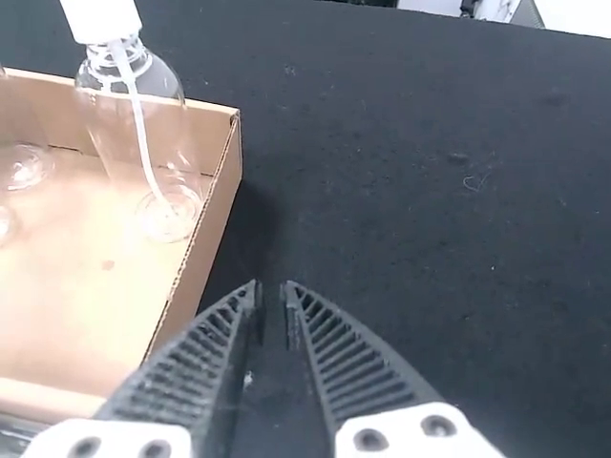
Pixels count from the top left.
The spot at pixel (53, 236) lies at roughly 25 centimeters from the camera.
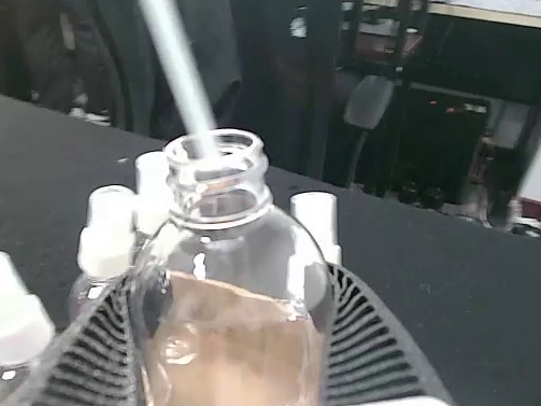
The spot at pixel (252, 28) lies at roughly 65 centimeters from the camera.
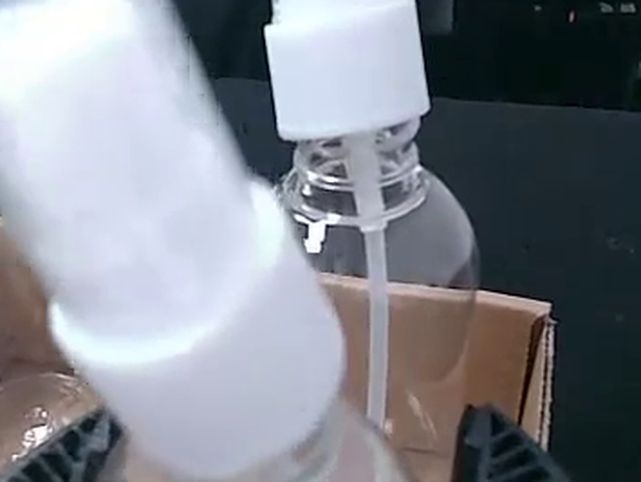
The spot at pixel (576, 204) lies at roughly 30 centimeters from the camera.
